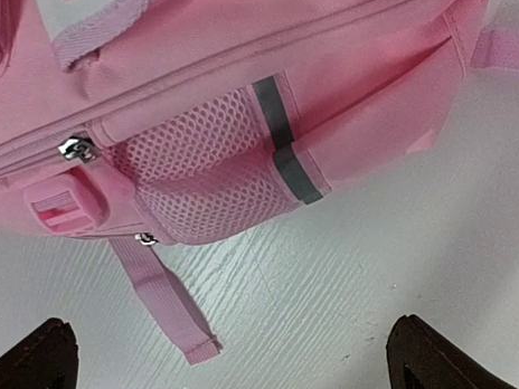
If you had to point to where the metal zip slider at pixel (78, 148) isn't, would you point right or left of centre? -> right
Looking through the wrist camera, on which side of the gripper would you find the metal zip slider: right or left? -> left
